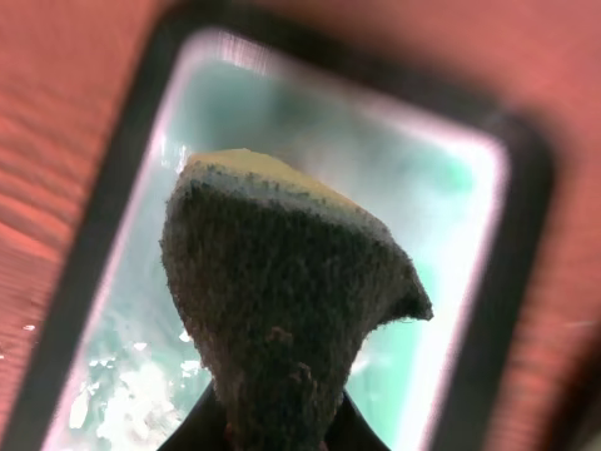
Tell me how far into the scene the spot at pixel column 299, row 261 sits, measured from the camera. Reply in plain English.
In this image, the depth of the spot at pixel column 299, row 261 is roughly 68 mm.

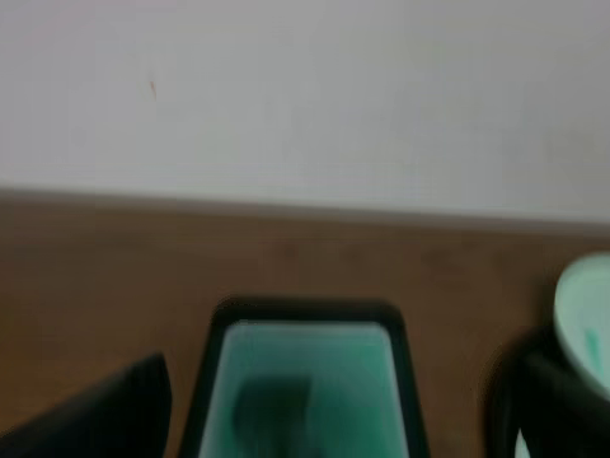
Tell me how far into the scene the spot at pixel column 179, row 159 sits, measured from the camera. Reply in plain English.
In this image, the depth of the spot at pixel column 179, row 159 is roughly 571 mm.

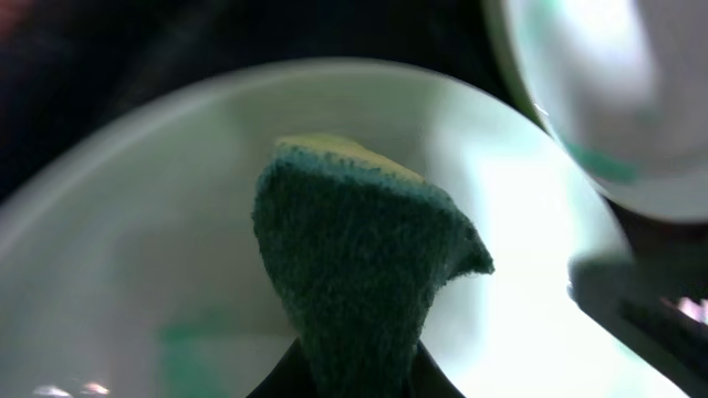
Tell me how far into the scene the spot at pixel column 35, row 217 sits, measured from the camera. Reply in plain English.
In this image, the depth of the spot at pixel column 35, row 217 is roughly 74 mm.

